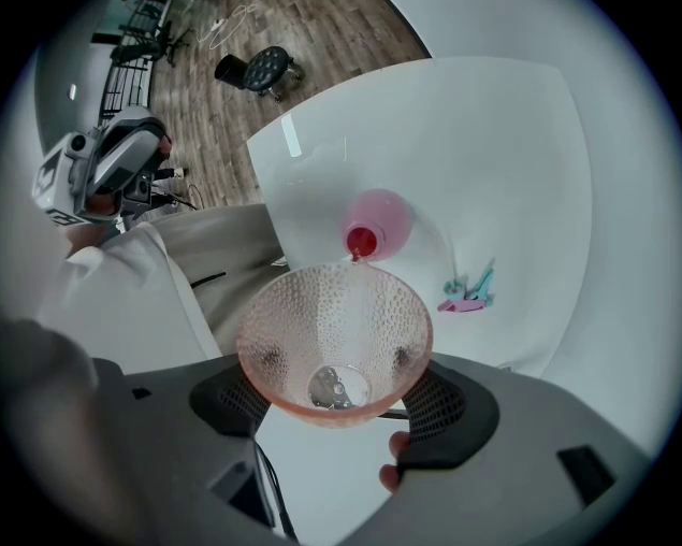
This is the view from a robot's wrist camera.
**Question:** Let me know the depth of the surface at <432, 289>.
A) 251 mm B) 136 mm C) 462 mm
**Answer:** A) 251 mm

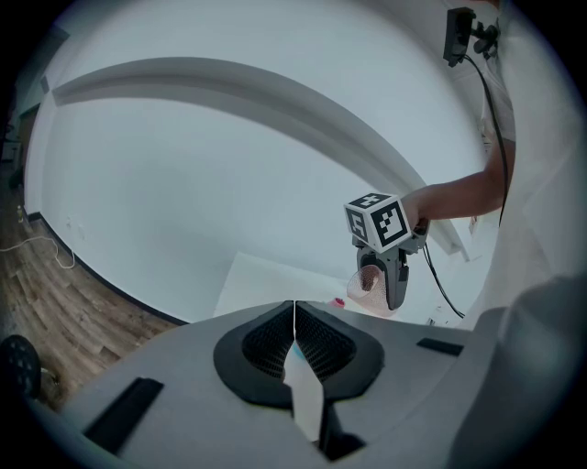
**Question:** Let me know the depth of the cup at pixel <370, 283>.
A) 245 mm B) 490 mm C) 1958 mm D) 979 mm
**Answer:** A) 245 mm

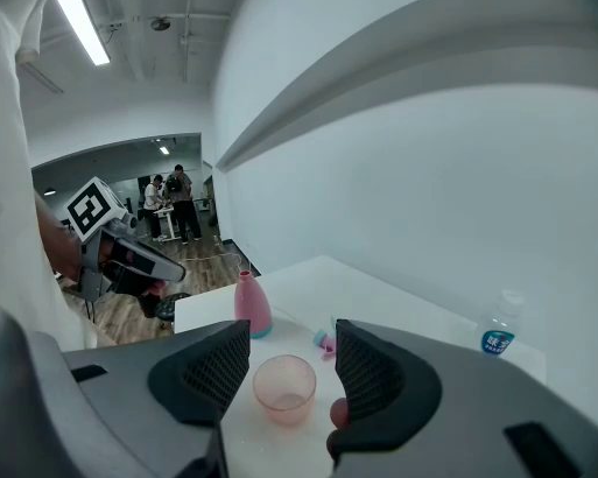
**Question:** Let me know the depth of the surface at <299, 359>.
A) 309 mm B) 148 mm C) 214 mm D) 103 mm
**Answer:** C) 214 mm

